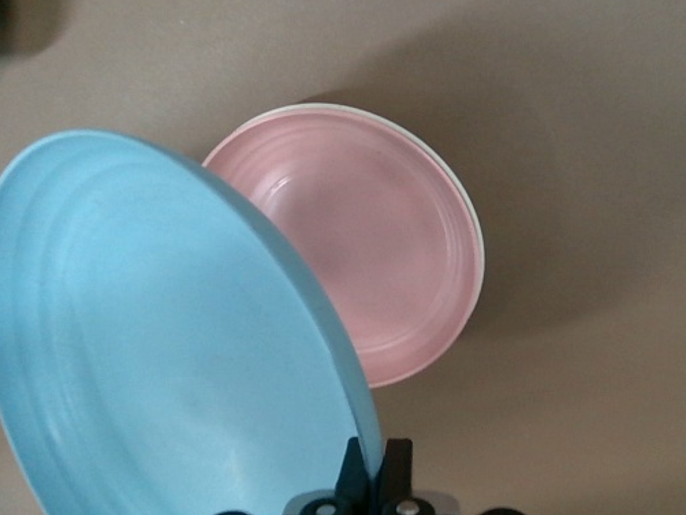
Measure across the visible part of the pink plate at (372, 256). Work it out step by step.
True size ≈ 17.7 cm
Opposite edges: (283, 108), (455, 337)
Size in pixels = √((455 − 283)² + (337 − 108)²) = 286 px
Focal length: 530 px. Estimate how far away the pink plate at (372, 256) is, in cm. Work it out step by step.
Distance from the camera = focal length × true size / size in pixels = 530 × 17.7 / 286 = 32.8 cm
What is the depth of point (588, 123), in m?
0.312
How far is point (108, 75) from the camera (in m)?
0.348
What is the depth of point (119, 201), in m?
0.172
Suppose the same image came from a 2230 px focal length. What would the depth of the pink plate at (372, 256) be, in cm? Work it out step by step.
Distance from the camera = focal length × true size / size in pixels = 2230 × 17.7 / 286 = 138.0 cm
